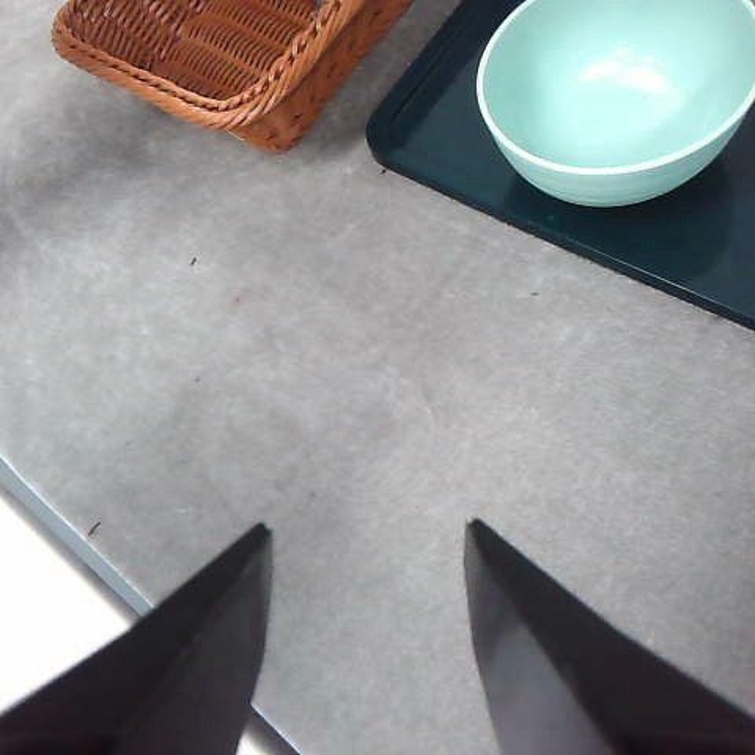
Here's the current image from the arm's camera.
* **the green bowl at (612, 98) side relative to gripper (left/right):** right
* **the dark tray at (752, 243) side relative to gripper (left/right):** right
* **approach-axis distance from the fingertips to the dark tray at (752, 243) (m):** 0.211
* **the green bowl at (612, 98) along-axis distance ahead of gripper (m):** 0.287
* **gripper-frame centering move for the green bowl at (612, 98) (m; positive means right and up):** 0.126, 0.073
